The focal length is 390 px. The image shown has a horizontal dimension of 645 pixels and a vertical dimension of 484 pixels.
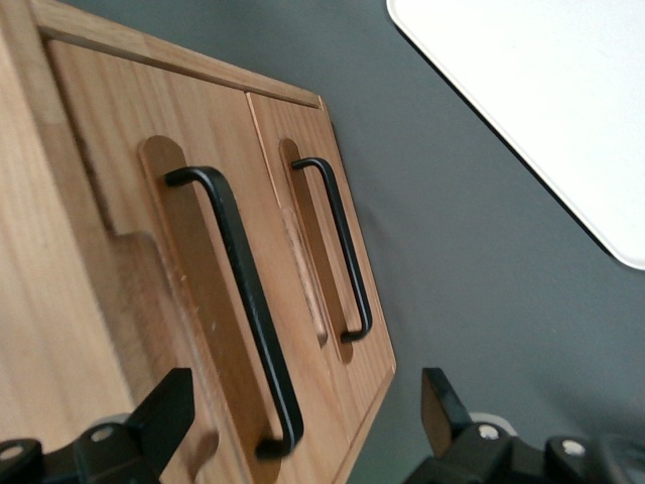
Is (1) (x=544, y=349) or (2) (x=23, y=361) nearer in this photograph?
(2) (x=23, y=361)

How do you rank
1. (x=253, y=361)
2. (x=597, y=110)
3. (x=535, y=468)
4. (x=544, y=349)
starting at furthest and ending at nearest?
(x=544, y=349), (x=597, y=110), (x=253, y=361), (x=535, y=468)

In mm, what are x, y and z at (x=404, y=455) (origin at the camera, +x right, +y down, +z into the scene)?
(105, 287, 520)

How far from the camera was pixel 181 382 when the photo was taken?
133 millimetres

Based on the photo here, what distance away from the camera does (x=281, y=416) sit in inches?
8.03

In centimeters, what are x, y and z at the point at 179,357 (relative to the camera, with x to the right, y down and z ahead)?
(-7.3, 5.7, 19.1)

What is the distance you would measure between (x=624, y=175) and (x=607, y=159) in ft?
0.07

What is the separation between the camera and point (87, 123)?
17.2 cm

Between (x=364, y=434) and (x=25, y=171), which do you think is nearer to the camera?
(x=25, y=171)

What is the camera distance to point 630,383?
39.1 centimetres

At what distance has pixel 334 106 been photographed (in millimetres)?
454

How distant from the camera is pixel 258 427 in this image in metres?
0.22

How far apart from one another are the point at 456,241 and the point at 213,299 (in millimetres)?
302

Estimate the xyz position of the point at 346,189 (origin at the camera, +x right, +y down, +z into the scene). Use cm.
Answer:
(2.3, -6.4, 46.3)

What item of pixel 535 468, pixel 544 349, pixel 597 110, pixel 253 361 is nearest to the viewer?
pixel 535 468

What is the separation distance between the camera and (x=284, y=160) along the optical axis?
0.34 metres

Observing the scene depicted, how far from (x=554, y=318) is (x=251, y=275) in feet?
1.16

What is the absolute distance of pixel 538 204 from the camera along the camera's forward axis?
15.35 inches

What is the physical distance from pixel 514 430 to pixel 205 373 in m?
0.41

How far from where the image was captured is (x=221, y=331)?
0.21m

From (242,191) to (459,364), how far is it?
34.0 cm

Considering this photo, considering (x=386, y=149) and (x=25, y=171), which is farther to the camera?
(x=386, y=149)

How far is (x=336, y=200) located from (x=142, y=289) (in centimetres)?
20.1
